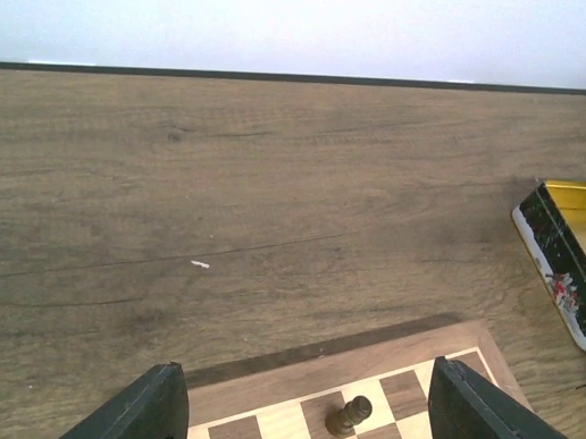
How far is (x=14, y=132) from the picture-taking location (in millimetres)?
398

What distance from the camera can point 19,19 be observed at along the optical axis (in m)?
0.438

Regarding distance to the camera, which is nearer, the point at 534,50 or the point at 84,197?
the point at 84,197

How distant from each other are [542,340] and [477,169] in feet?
0.700

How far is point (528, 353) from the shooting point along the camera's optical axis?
388 mm

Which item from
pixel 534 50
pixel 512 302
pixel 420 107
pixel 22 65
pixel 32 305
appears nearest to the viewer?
pixel 32 305

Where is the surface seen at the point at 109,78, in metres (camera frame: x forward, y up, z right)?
(0.466, 0.146, -0.190)

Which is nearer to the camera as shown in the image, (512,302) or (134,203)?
(134,203)

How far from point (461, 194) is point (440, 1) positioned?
0.807 ft

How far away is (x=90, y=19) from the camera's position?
0.456m

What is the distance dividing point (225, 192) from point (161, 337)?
0.485 feet

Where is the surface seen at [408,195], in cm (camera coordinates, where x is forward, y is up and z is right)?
(47.0, 2.5, 12.2)

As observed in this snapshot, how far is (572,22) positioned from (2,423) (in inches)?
31.22

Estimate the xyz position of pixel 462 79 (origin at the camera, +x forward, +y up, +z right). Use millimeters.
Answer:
(667, 211, 257)

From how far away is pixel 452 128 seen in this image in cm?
56.3

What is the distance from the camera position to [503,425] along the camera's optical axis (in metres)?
0.062

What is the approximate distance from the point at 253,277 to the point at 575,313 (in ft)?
0.995

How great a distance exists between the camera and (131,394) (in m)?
0.076

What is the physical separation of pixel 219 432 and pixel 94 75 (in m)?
0.375

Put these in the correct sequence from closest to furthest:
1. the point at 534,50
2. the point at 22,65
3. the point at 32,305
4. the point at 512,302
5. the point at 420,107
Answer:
the point at 32,305 < the point at 512,302 < the point at 22,65 < the point at 420,107 < the point at 534,50

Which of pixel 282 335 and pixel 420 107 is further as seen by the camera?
pixel 420 107

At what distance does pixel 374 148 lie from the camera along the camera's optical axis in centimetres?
50.2

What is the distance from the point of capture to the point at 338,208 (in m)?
0.437
